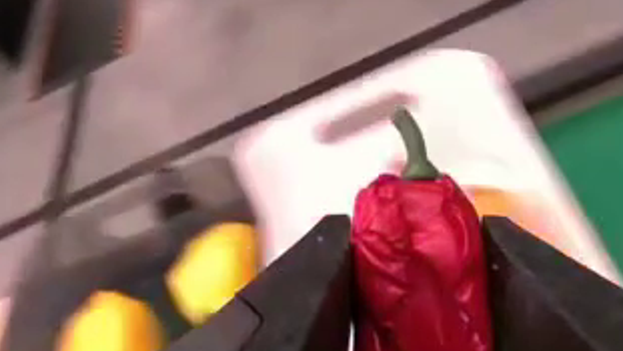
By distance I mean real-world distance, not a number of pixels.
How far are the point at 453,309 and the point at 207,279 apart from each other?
271mm

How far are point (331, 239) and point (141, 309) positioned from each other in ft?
0.957

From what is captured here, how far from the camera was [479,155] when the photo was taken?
0.970 feet

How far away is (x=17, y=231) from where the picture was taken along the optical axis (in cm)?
206.4

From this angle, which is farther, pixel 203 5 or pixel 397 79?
pixel 203 5

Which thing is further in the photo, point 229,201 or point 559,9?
point 559,9

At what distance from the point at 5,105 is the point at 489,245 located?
2903 mm

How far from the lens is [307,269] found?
8.4cm

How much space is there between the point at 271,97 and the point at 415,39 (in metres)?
0.461

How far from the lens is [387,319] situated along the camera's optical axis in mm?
90

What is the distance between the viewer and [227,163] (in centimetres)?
36.5

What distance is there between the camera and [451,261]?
0.090m

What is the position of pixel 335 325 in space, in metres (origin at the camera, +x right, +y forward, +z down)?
(0.003, 0.085, 0.019)

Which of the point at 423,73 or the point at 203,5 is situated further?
the point at 203,5

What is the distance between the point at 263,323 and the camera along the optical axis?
0.069 meters

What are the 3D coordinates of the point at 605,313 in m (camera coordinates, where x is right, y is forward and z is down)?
(0.033, 0.072, 0.015)

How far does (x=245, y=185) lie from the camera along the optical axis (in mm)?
357

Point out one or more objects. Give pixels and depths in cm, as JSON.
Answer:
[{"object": "sharp chili", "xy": [421, 299], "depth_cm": 8.9}]
